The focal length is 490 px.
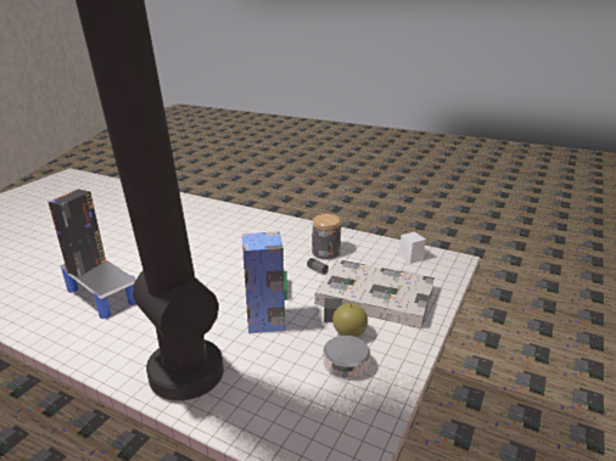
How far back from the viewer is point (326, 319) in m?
1.004

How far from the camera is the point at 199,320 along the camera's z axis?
0.767m

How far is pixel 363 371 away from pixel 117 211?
3.294 ft

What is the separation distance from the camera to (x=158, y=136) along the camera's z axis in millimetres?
640

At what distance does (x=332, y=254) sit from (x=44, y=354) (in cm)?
68.3

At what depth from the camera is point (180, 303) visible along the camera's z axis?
73.3cm

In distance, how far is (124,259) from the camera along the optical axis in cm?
123.8

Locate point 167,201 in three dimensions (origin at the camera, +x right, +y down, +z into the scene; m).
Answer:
(-0.198, -0.041, 0.677)

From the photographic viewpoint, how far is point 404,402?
81.6 centimetres

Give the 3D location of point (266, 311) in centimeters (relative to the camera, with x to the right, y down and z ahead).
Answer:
(-8.3, 16.2, 95.4)

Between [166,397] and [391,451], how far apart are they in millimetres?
376

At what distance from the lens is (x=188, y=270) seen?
2.448 ft

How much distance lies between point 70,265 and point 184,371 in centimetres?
41.6

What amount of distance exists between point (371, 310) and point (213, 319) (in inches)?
14.60

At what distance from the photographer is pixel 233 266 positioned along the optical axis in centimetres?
120.8

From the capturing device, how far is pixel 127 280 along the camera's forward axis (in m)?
1.030

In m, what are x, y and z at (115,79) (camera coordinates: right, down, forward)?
(-0.234, -0.182, 0.587)
